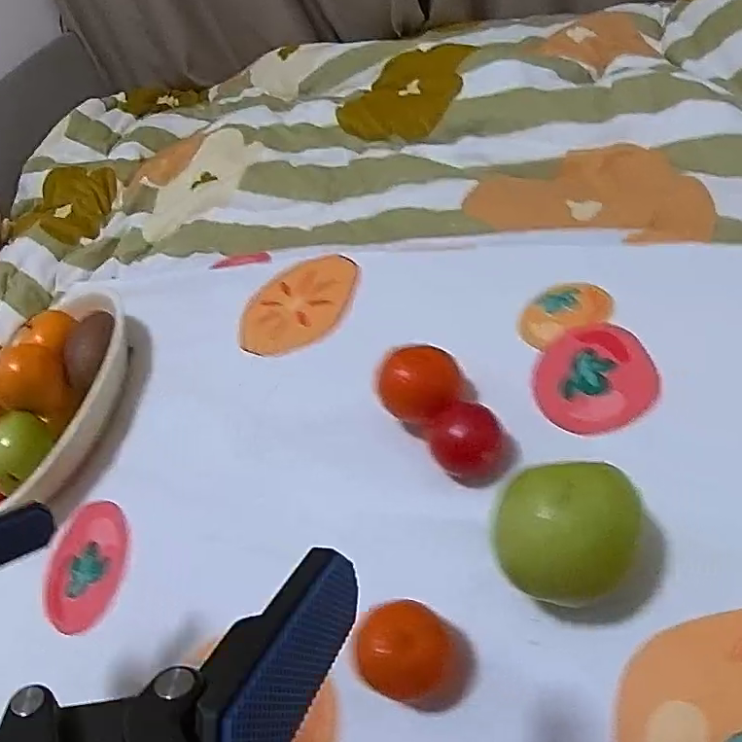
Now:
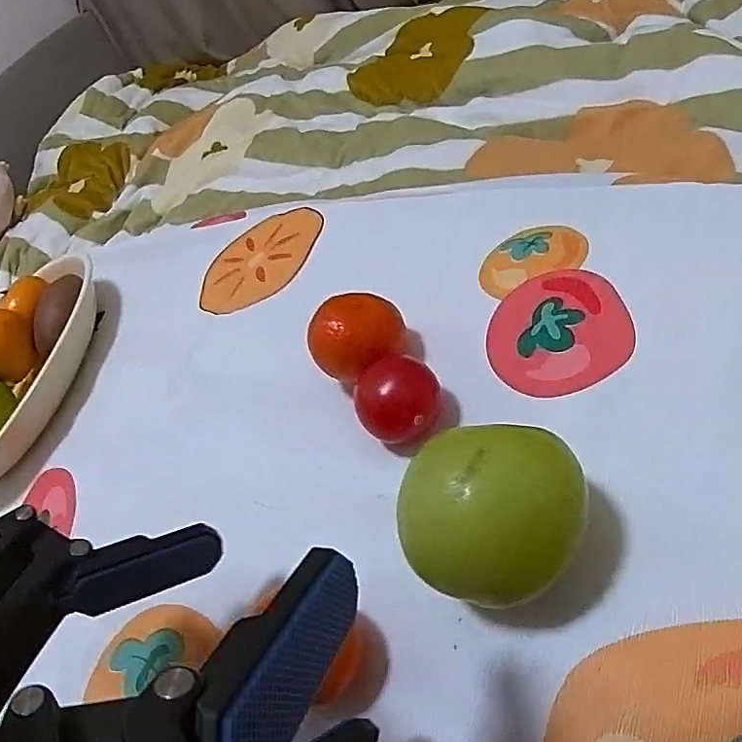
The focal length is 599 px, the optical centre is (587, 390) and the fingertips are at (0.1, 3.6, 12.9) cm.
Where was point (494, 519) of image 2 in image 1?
[580, 538]
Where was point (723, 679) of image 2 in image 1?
out of view
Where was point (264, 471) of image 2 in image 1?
[336, 502]
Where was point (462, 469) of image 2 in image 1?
[552, 499]
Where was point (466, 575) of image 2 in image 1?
[554, 582]
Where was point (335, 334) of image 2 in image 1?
[407, 382]
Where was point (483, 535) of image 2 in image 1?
[570, 550]
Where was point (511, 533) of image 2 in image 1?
[591, 548]
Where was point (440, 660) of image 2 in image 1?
[522, 652]
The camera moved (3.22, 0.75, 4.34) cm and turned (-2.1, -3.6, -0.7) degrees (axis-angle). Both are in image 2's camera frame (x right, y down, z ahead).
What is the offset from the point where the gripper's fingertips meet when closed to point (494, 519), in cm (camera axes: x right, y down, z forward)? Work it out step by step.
Match in image 1: (580, 538)
Lens distortion: small
Without the rotation = (580, 538) rotated by (2.1, 3.6, 0.7) degrees = (616, 515)
Shift in x = 616 − 494 = 122 px
Pixels from centre = 616 − 587 = 29 px
Depth = (focal length × move right − pixels from centre × move ahead) ÷ shift = (599 × 3.22 − 29 × 4.34) ÷ 122 = (1928.78 − 125.86) ÷ 122 = 1802.92 ÷ 122 = 14.8 cm
Right of the camera ≈ -2.4 cm
Down from the camera ≈ 3.3 cm
Offset = (right, down, depth) − fingertips = (-2.4, 3.3, 14.8) − (0.1, 3.6, 12.9) = (-2.5, -0.3, 1.9) cm
Between the fingers? no
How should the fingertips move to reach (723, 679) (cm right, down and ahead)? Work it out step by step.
Match in image 1: out of view, so can't triangulate
Depth ≈ 14.9 cm
Right of the camera ≈ 3.8 cm
Down from the camera ≈ 8.0 cm
Offset = (right, down, depth) − fingertips = (3.8, 8.0, 14.9) − (0.1, 3.6, 12.9) = (3.7, 4.4, 2.0) cm
Between the fingers? no
